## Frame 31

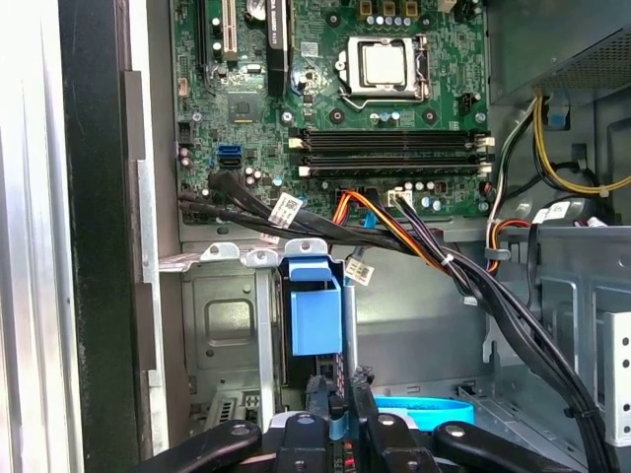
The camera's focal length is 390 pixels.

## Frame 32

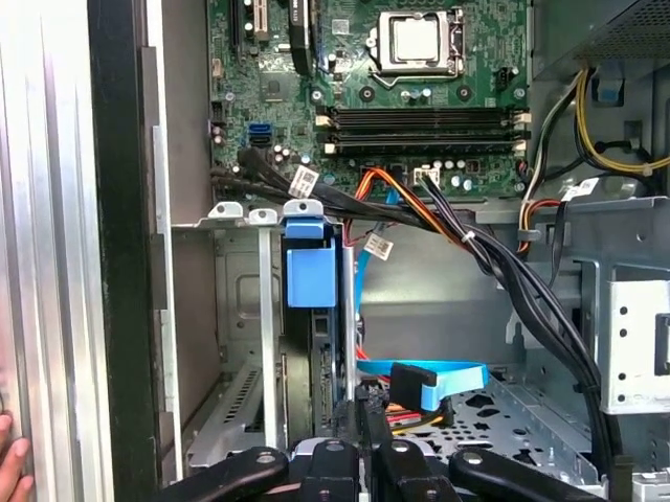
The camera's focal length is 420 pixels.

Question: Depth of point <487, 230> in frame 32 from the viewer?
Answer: About 13.3 inches.

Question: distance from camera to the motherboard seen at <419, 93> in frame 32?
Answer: About 12.5 inches.

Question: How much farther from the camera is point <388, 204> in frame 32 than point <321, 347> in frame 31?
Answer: 4.6 inches.

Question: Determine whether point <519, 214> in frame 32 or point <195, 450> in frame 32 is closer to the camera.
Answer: Point <195, 450> in frame 32.

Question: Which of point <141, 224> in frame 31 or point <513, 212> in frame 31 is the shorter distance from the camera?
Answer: Point <141, 224> in frame 31.

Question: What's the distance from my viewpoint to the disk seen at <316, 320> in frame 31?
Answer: About 6.3 inches.

